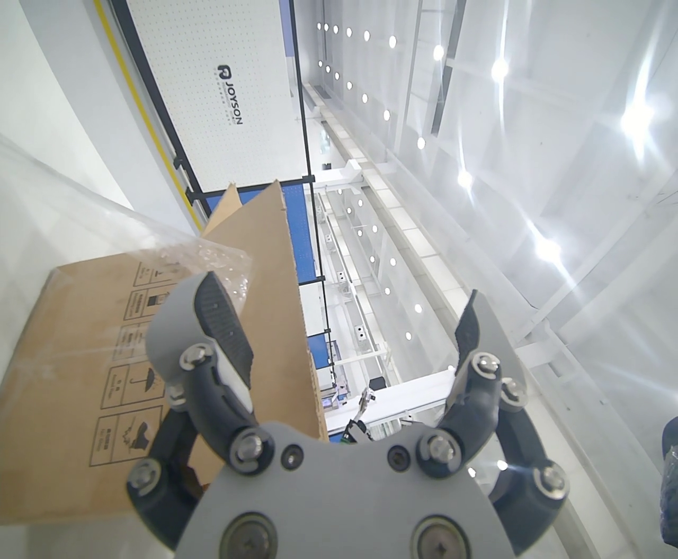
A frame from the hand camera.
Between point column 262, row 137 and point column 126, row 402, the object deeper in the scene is point column 262, row 137.
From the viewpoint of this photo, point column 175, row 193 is 1.97 m away.
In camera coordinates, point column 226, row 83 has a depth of 1.74 m.
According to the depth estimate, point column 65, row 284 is 0.24 m from the camera.
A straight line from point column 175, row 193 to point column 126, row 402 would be 2.29 m long.
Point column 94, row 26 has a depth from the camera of 1.18 m.
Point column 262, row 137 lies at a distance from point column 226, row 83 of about 0.43 m.
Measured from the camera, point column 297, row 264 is 3.13 m away.
